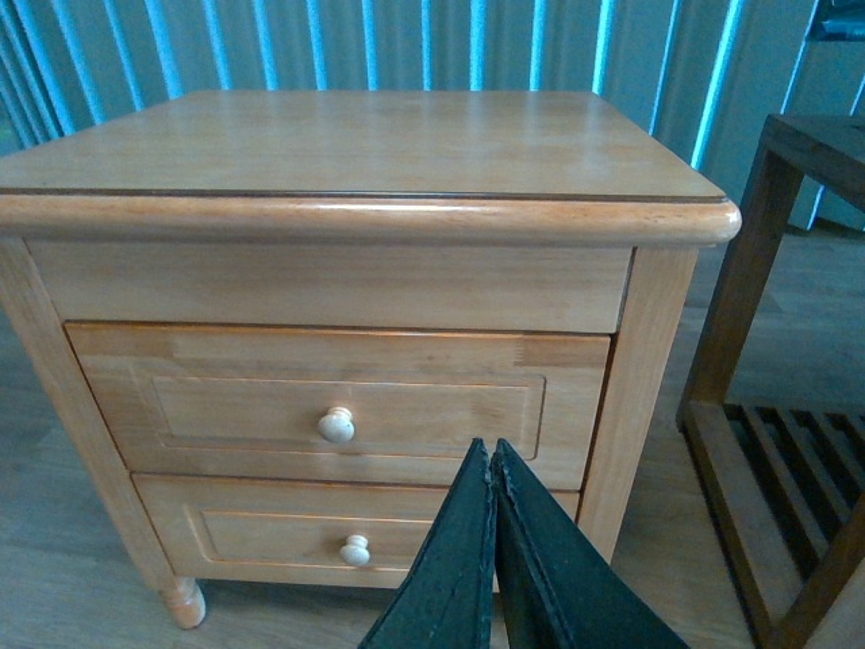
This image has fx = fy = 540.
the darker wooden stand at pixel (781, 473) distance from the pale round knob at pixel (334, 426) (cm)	59.7
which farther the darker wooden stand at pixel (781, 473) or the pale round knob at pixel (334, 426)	darker wooden stand
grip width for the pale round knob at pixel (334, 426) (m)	0.024
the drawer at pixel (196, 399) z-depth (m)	0.386
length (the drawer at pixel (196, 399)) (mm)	360
